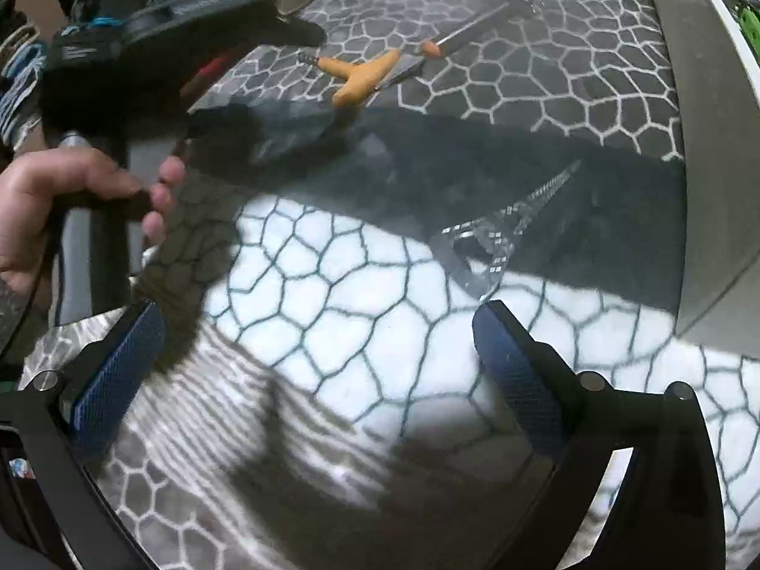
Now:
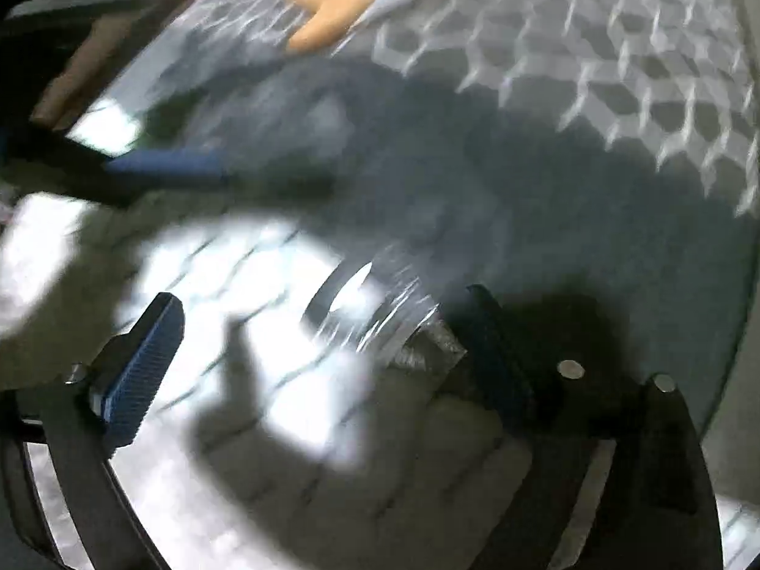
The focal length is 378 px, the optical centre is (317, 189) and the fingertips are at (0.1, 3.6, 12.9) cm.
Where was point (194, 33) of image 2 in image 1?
[237, 96]
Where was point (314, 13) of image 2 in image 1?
[346, 77]
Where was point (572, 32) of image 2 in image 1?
[535, 71]
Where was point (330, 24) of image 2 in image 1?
[363, 84]
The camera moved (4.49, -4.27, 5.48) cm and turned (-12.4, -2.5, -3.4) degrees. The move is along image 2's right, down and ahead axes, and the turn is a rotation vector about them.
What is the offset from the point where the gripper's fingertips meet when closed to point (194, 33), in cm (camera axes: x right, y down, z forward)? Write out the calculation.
Same point in image 1: (237, 96)
Lens distortion: too large to triangulate
Estimated depth ≈ 28.0 cm
Right of the camera ≈ -10.2 cm
Down from the camera ≈ -12.9 cm
From the fingertips = (right, down, depth) − fingertips = (-10.2, -12.9, 28.0) − (0.1, 3.6, 12.9) = (-10.3, -16.5, 15.1) cm
Would closing now pinch that exact spot? no
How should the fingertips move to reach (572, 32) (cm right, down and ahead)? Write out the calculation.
Same point in image 1: (535, 71)
Lens distortion: too large to triangulate
Estimated depth ≈ 13.8 cm
Right of the camera ≈ 12.1 cm
Down from the camera ≈ -7.5 cm
From the fingertips = (right, down, depth) − fingertips = (12.1, -7.5, 13.8) − (0.1, 3.6, 12.9) = (12.0, -11.1, 0.9) cm
Would closing now pinch that exact spot? no
